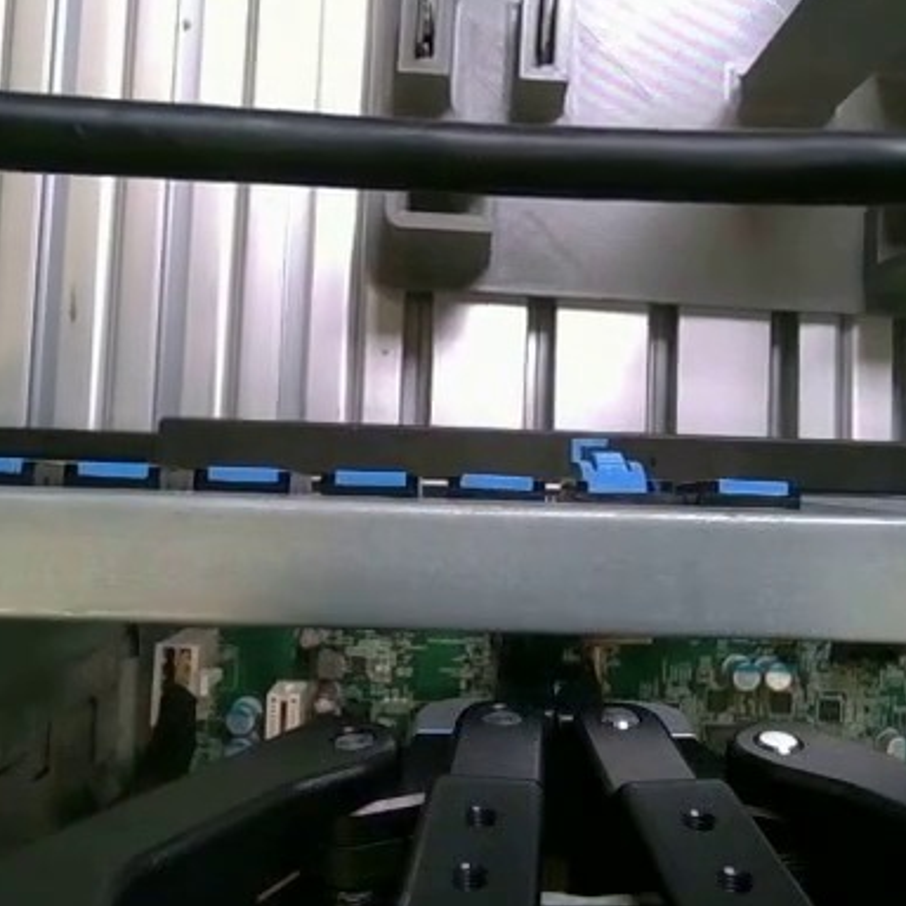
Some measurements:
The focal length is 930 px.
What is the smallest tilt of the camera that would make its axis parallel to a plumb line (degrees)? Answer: 2°
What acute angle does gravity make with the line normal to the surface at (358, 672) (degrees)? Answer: 2°
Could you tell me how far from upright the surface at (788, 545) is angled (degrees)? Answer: 89°
